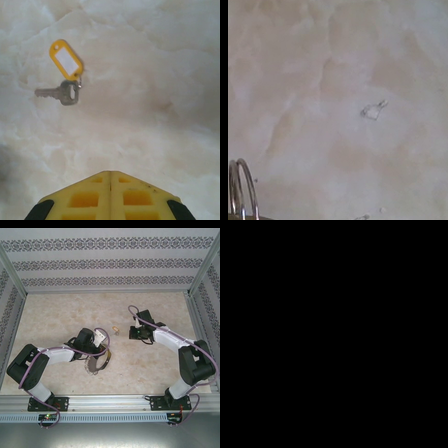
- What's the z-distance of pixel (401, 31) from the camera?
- Looks like 21.9 centimetres.
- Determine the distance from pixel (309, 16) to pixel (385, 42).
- roughly 4.1 centimetres
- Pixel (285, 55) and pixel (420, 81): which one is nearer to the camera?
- pixel (285, 55)
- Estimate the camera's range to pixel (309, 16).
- It's 19.3 centimetres away.
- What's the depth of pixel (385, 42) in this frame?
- Roughly 21.0 centimetres from the viewpoint.
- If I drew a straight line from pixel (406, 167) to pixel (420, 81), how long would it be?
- Just about 4.7 centimetres.
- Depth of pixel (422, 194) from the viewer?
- It's 18.7 centimetres away.
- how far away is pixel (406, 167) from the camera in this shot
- Roughly 18.8 centimetres from the viewpoint.
